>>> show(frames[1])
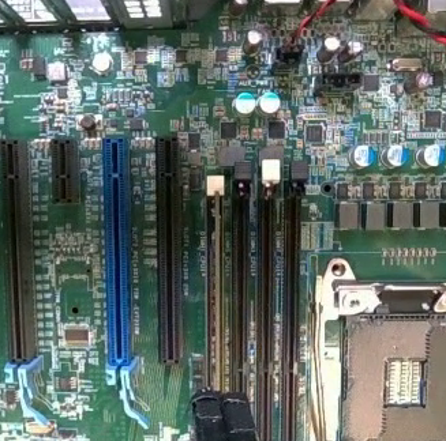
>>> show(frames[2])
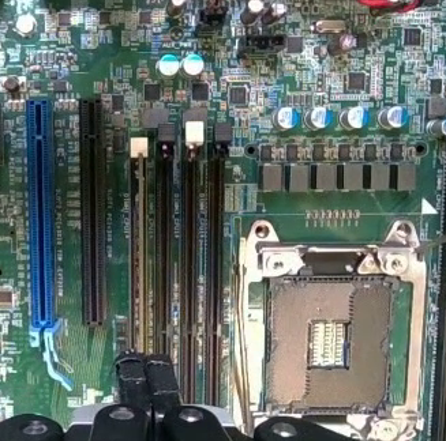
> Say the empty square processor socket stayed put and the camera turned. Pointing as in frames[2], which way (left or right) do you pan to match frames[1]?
Left.
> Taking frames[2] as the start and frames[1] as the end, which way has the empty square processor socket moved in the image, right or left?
Right.
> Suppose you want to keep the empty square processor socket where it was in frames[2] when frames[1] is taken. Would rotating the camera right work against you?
No.
